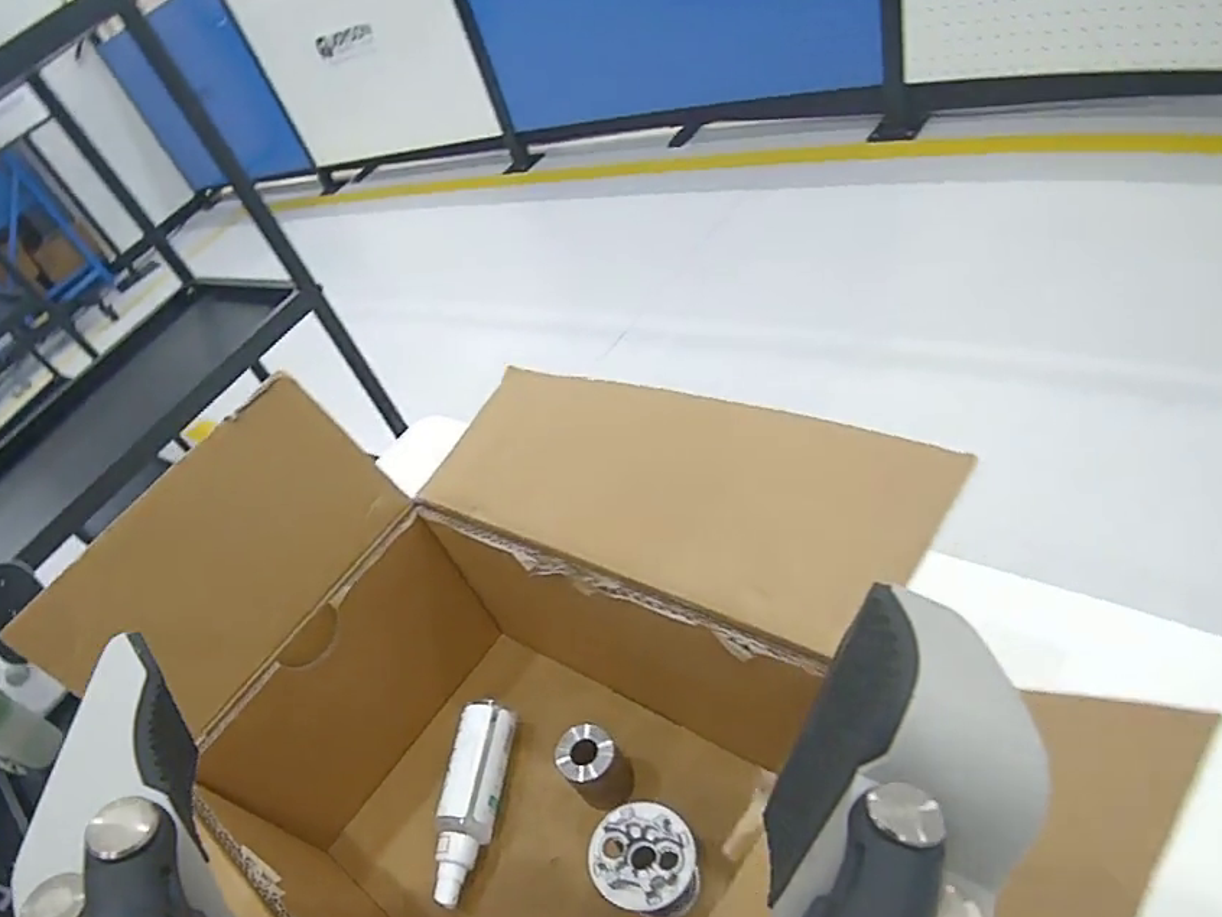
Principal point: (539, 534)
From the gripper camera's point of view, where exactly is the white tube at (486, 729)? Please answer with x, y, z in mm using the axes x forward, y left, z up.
[470, 39, -119]
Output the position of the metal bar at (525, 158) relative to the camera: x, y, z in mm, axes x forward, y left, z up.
[2819, 78, 1624]
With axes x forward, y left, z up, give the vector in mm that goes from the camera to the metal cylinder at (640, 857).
[371, -51, -162]
